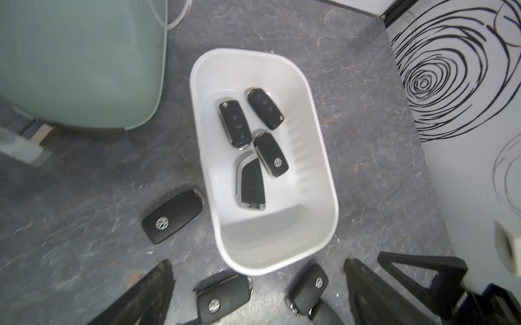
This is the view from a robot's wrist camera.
For the car key at pixel (234, 121), the width is 3.4 centimeters.
The actual length of the car key at pixel (234, 121) is close to 6.9 centimeters.
